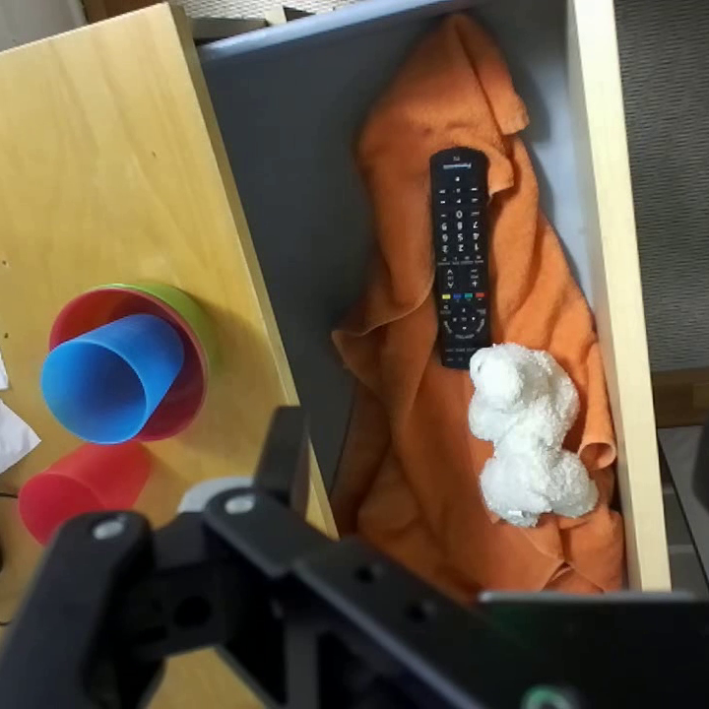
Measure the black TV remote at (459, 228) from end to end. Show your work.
Real span ≈ 20.9 cm
Edges: (458, 148), (462, 368)
Apparent span = sqrt((462 - 458)^2 + (368 - 148)^2) = 220 px
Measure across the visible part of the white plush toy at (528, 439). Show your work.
Real span ≈ 15.7 cm
Edges: (509, 344), (543, 512)
Apparent span = sqrt((543 - 509)^2 + (512 - 344)^2) = 171 px
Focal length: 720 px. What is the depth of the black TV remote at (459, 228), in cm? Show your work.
Depth = focal length * real span / apparent span = 720 * 20.9 / 220 = 68.4 cm
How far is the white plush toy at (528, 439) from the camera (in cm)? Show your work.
Depth = focal length * real span / apparent span = 720 * 15.7 / 171 = 66.1 cm
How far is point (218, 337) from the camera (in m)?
0.549
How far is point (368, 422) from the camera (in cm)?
80.6
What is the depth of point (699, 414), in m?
1.282
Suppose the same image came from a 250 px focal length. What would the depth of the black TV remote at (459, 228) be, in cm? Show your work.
Depth = focal length * real span / apparent span = 250 * 20.9 / 220 = 23.8 cm
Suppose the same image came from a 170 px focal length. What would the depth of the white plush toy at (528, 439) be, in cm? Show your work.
Depth = focal length * real span / apparent span = 170 * 15.7 / 171 = 15.6 cm
